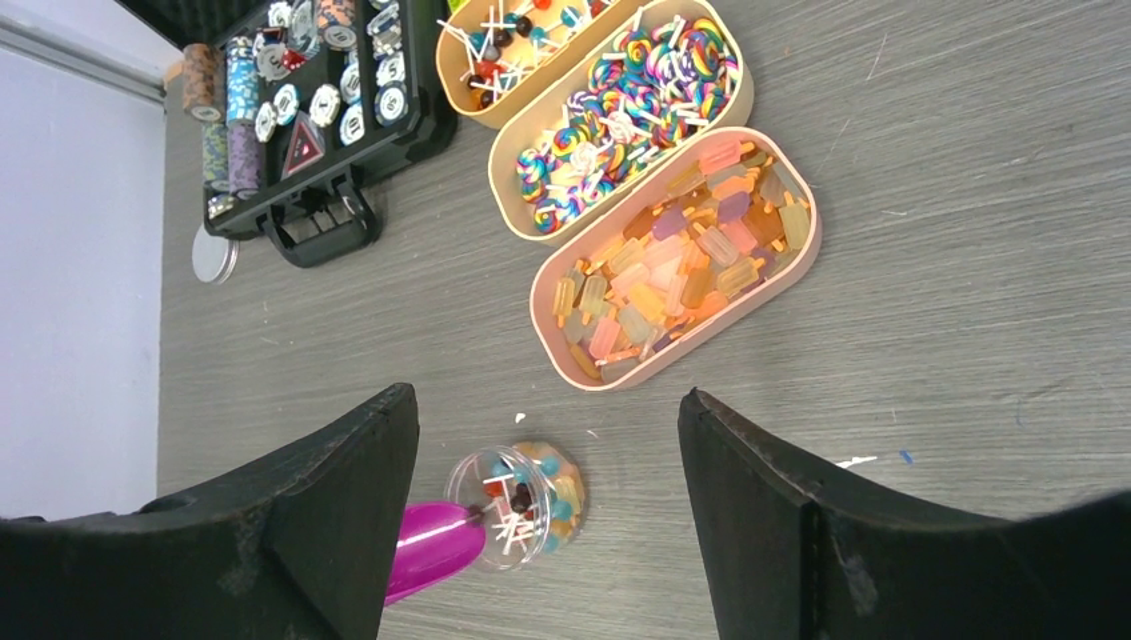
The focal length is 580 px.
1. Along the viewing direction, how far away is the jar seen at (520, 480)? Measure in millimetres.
Approximately 382 millimetres
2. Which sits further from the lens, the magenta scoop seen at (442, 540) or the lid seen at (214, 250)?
The lid
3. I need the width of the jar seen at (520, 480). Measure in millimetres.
Approximately 74 millimetres
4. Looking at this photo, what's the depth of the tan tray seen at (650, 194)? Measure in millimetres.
Approximately 380 millimetres
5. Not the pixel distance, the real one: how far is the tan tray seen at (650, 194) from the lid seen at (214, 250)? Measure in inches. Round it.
Approximately 23 inches
